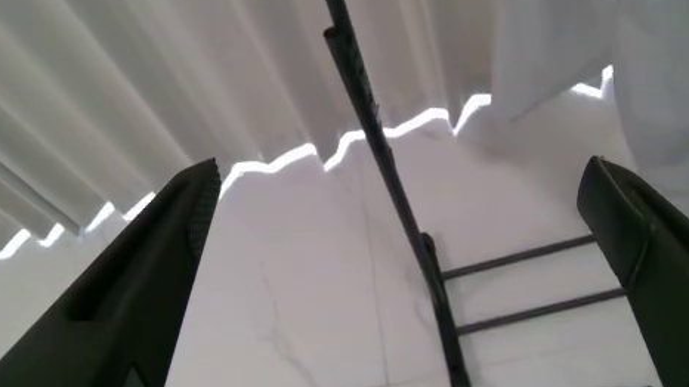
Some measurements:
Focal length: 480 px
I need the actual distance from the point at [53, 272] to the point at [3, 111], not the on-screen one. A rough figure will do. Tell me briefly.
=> ~0.6 m
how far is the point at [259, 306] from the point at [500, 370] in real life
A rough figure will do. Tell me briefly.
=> Around 0.6 m, point to point.
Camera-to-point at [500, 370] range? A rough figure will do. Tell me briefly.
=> I'd estimate 1.0 m.
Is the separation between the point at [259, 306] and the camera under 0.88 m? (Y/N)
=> N
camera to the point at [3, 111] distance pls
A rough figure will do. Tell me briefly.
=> It's about 1.3 m away.
